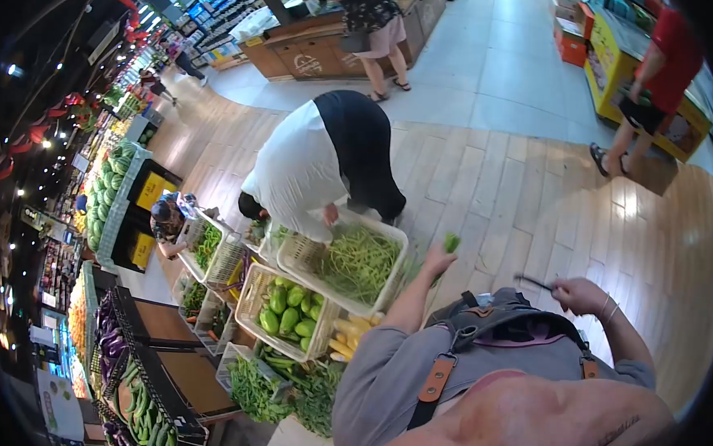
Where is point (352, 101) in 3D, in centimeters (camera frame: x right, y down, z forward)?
(-1.6, -44.5, 84.8)

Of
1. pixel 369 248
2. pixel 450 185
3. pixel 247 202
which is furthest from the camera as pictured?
pixel 450 185

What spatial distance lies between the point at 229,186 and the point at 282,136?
6.472ft

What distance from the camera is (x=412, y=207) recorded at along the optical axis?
1600 mm

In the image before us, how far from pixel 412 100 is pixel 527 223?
4.573 feet

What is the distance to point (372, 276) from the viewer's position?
51.38 inches

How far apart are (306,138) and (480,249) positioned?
3.844 feet

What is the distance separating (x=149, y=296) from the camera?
2.339 metres

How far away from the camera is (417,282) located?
54.3 cm

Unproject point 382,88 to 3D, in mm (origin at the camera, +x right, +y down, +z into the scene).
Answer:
(235, -1207, 2017)

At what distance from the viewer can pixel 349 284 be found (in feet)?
4.906

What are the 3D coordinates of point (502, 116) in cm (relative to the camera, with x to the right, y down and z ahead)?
(119.9, -86.8, 166.7)

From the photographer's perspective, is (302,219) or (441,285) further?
(441,285)

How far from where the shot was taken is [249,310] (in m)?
1.523

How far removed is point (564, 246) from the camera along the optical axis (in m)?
1.185

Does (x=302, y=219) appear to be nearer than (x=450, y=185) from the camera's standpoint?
Yes

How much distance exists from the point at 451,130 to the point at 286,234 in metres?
1.477

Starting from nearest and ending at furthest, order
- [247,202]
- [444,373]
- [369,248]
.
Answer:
[444,373] → [247,202] → [369,248]

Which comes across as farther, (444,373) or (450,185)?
(450,185)

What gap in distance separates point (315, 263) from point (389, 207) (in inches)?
24.08

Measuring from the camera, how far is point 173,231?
76.23 inches

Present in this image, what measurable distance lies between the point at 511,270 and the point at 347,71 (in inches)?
89.76

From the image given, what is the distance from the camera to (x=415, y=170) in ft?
5.609
